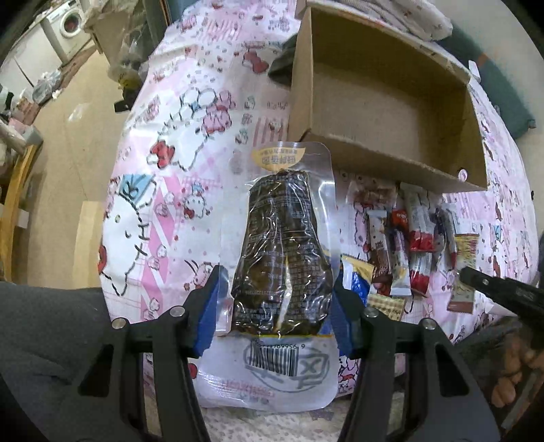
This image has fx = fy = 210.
straight-line distance the point at (x=141, y=171) to the pink cartoon-print cloth near (x=177, y=163): 48 mm.
camera-nearest of the open cardboard box near (x=384, y=101) and the pink cartoon-print cloth near (x=177, y=163): The pink cartoon-print cloth.
the point at (x=141, y=171) to the point at (x=383, y=325) depth separation: 144 mm.
closest to lens, the point at (x=389, y=179) or the point at (x=260, y=181): The point at (x=260, y=181).
the point at (x=383, y=325) → the open cardboard box near (x=384, y=101) length: 324 mm.
proximity winner the point at (x=137, y=253) vs the point at (x=314, y=88): The point at (x=137, y=253).
